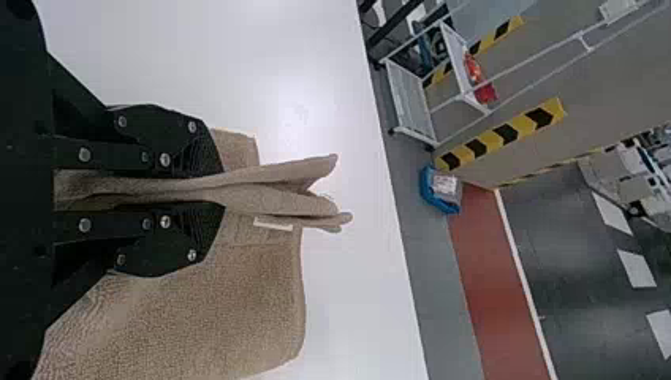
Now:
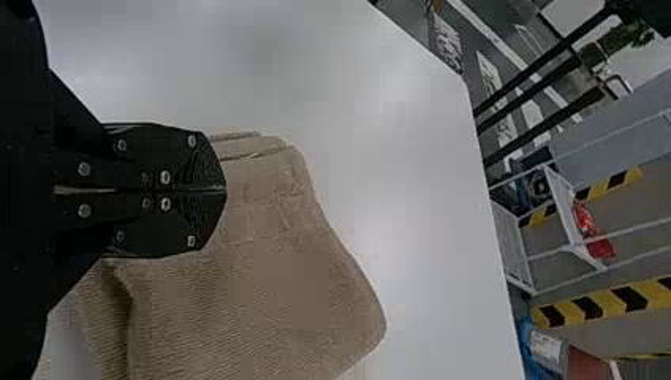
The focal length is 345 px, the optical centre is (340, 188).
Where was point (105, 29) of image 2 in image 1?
out of view
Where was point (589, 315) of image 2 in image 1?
[477, 154]
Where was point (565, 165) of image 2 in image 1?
[462, 21]
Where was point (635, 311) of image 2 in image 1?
[509, 142]
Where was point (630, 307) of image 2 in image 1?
[506, 141]
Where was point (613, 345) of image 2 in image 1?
[495, 175]
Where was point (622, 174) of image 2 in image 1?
[506, 24]
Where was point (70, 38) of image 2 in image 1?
out of view
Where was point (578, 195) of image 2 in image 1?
[471, 50]
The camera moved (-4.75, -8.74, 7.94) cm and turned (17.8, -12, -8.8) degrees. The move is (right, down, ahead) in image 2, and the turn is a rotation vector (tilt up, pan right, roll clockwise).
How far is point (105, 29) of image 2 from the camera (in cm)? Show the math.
Same point in image 1: out of view, so can't triangulate
Estimated depth ≈ 30.0 cm
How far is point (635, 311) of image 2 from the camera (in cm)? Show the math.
Same point in image 1: (509, 142)
Lens distortion: small
With the camera's turn undone = (509, 142) rotated by (-17.8, 12, 8.8) degrees = (613, 289)
Shift in x = 613 − 635 = -22 px
Pixels from centre = 613 − 340 = 273 px
Depth = (focal length × move right − pixels from centre × move ahead) / shift = (345 × (-4.75) − 273 × 7.94) / (-22) = (-1638.75 − 2167.62) / (-22) = -3806.37 / (-22) = 173.0 cm
